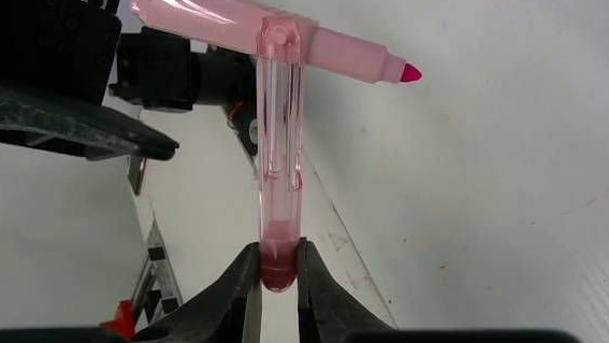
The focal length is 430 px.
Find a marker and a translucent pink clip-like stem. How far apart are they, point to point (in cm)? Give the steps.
Marker: pixel (185, 9), depth ≈ 11.6 cm
Translucent pink clip-like stem: pixel (280, 45), depth ≈ 11.3 cm
Difference across the image ≈ 2.9 cm
Depth difference = 11.6 − 11.3 = 0.3 cm
Total distance = √(difference across the image² + depth difference²) = √(2.9² + 0.3²) = 2.9 cm
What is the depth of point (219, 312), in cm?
8.4
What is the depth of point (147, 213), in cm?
91.4
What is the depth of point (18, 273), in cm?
107.7
